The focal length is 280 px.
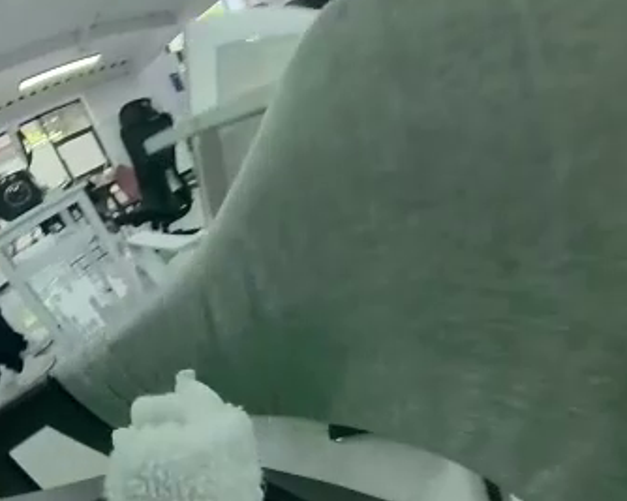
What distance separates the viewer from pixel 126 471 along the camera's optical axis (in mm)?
47

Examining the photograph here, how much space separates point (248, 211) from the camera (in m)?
0.154

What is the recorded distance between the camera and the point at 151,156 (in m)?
1.620

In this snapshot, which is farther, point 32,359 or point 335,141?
point 32,359

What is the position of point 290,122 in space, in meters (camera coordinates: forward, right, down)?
(0.132, -0.008, -0.058)

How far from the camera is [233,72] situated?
15.38 inches

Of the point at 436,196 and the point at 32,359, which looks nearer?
the point at 436,196

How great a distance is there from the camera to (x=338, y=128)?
0.122m

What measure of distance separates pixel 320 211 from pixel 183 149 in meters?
6.479

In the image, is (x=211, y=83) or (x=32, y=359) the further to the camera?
(x=32, y=359)

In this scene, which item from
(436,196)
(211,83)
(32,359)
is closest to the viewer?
(436,196)

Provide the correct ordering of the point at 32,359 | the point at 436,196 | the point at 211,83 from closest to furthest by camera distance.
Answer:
the point at 436,196 < the point at 211,83 < the point at 32,359

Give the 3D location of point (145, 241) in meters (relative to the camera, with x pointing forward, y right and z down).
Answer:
(0.544, -0.352, -0.036)

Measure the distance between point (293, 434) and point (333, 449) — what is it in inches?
4.66

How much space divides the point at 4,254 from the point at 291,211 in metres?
1.460

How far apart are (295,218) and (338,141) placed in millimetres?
40

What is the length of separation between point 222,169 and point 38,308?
4.119 feet

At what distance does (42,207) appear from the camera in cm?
90.8

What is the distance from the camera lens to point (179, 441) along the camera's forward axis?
5.5cm

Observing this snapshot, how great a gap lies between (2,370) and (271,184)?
236.5 cm

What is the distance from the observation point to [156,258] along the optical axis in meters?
0.591

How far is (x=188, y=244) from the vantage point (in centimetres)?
47.0

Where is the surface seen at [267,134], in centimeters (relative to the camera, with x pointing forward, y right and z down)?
(14.2, -2.0, -5.8)
